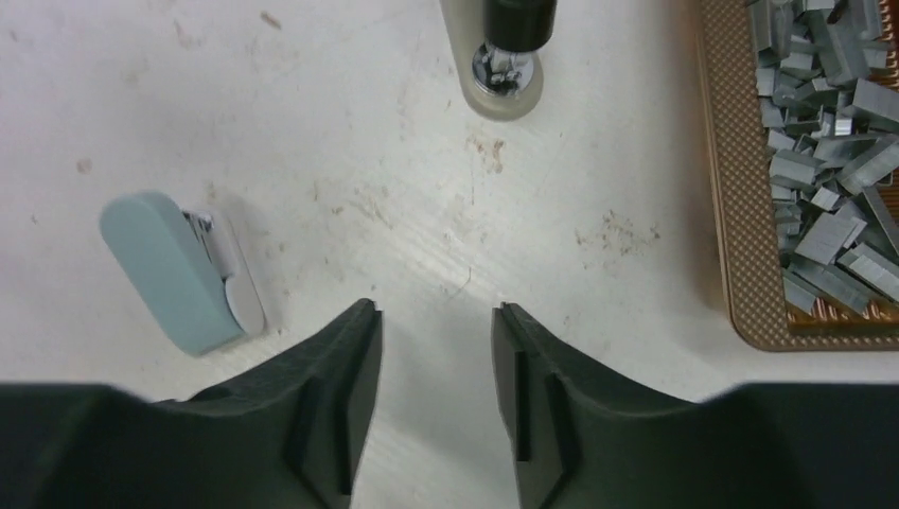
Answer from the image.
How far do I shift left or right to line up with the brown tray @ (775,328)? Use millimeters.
113 millimetres right
